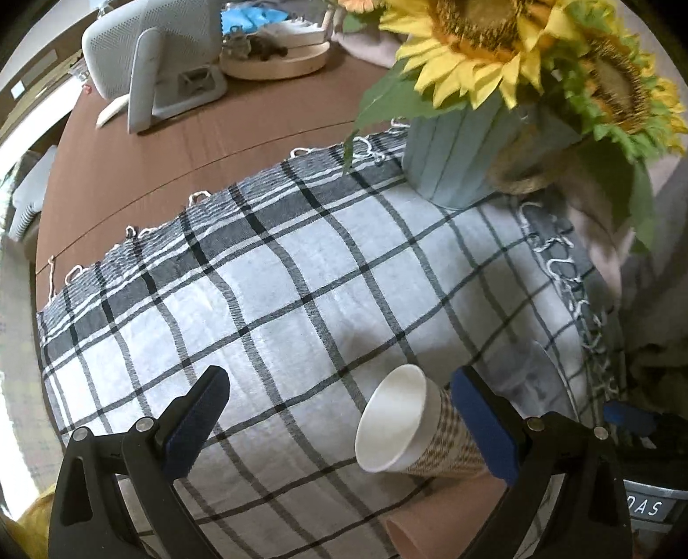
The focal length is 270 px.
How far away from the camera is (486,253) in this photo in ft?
0.818

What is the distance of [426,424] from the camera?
12.3 cm

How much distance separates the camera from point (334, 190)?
240 mm

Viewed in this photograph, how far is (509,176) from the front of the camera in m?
0.171

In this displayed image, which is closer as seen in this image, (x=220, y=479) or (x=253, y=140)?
(x=220, y=479)

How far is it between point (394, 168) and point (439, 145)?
3.17 inches

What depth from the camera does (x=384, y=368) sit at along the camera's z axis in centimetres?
19.6

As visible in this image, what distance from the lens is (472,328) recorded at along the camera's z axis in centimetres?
22.0

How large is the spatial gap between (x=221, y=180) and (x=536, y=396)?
15.22 inches

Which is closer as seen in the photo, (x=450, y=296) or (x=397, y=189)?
(x=450, y=296)

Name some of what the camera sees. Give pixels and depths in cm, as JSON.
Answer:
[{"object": "paper cup", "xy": [413, 428], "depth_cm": 12.2}, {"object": "checked cloth", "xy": [264, 301], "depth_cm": 19.6}]

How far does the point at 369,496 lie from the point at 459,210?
28.1 cm

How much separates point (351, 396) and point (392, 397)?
3.6 cm

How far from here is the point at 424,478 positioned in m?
0.169

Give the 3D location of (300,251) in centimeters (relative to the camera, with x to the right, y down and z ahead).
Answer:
(-3.5, -2.2, 21.5)

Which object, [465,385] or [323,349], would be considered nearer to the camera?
[465,385]

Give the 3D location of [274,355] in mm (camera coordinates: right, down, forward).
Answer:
(-50, 54, 184)

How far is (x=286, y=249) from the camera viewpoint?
0.703 feet
